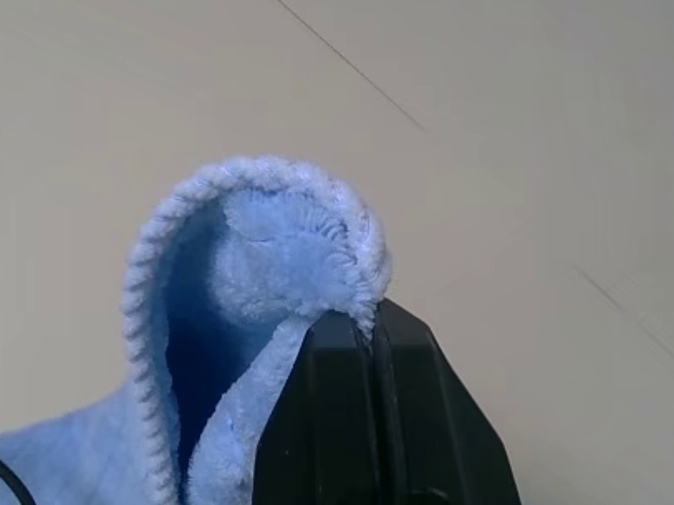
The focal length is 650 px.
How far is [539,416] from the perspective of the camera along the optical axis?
15.01 inches

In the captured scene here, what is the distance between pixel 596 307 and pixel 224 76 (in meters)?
0.327

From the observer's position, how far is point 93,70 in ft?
1.698

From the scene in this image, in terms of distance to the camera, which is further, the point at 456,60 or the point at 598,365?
the point at 456,60

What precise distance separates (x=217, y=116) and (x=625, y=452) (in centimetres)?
35.9

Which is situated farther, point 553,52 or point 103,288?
point 553,52

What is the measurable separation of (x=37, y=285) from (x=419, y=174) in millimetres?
268

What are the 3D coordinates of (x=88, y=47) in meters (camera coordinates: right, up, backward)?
(-0.204, 0.169, -0.534)

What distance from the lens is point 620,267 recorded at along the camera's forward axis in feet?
1.471

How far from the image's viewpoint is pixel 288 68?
538 mm

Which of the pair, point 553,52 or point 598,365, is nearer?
point 598,365

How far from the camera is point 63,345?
37.7 cm

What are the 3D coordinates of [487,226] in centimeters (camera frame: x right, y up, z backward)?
(10.2, 1.8, -44.8)

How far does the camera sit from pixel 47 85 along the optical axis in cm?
50.4

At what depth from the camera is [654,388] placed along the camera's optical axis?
0.404 meters

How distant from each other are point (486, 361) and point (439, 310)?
0.137 feet

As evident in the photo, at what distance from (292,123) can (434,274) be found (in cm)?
16.6

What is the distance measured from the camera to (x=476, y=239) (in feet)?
1.449

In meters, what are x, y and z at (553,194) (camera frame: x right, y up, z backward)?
(0.154, 0.041, -0.473)

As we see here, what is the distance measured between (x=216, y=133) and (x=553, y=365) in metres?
0.285

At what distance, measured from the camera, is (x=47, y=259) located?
1.356ft
